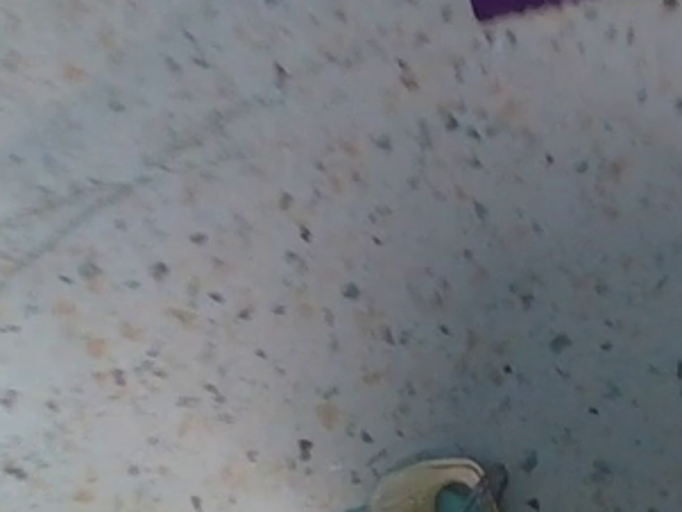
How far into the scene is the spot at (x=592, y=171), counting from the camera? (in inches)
5.4
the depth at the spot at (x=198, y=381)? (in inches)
6.0
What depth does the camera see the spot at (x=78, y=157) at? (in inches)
6.7
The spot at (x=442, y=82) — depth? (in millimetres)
148
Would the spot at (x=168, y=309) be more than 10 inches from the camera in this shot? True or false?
False.
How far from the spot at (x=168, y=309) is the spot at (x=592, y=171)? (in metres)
0.076
